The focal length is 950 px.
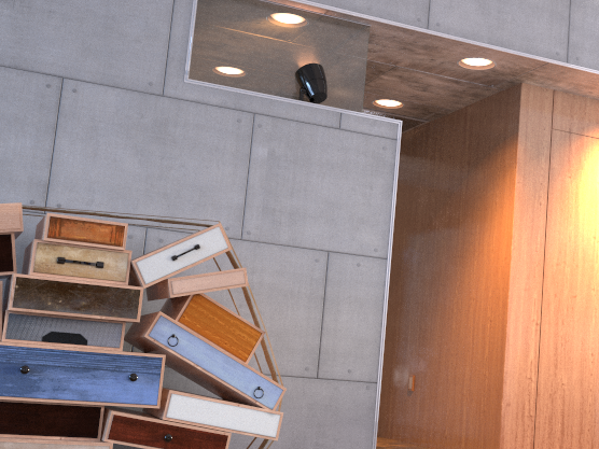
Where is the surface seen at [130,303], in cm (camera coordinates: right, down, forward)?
(-71, 33, 411)

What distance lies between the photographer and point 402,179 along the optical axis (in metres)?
8.02

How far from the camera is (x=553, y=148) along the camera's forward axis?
6.44 metres

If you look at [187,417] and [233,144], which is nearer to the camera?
[187,417]

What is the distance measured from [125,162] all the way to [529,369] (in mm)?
2988

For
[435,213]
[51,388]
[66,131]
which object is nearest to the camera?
[51,388]

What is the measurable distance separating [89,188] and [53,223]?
0.86 metres

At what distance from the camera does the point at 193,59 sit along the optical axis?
524 cm

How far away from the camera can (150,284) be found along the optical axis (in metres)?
4.15

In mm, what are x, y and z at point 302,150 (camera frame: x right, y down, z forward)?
(17, -411, 5285)

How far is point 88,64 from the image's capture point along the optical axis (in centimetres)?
494

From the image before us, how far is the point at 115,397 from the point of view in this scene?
4.09 metres

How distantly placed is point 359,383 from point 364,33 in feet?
6.68

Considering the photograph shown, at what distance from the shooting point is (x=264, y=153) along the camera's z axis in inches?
205

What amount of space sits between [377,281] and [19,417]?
7.00ft

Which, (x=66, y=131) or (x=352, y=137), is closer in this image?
(x=66, y=131)

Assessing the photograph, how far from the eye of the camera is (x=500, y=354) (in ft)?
20.3

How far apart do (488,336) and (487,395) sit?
395 mm

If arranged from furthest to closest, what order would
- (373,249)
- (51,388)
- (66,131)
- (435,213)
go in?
(435,213) → (373,249) → (66,131) → (51,388)

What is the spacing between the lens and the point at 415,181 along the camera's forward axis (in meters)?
7.78

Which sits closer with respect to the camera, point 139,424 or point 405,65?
point 139,424

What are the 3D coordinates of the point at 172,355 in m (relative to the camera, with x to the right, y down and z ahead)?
(-0.55, 0.58, 4.25)

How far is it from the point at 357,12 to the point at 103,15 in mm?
1431
